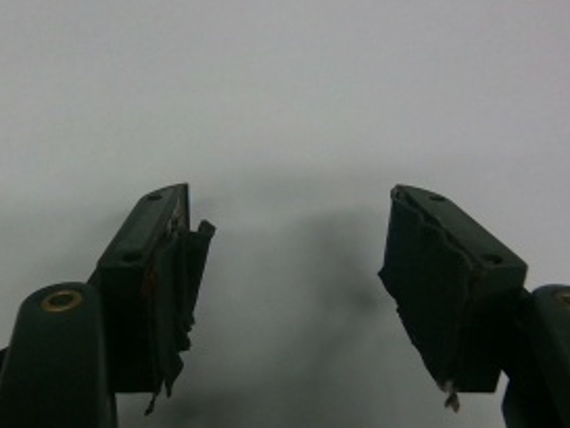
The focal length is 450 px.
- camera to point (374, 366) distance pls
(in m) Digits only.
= 0.121
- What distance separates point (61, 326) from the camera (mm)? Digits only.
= 60
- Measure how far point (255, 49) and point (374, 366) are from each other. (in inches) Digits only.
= 4.3
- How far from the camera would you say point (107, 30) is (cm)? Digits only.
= 15.4
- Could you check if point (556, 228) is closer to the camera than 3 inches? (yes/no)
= No
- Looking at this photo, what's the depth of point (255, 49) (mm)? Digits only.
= 157
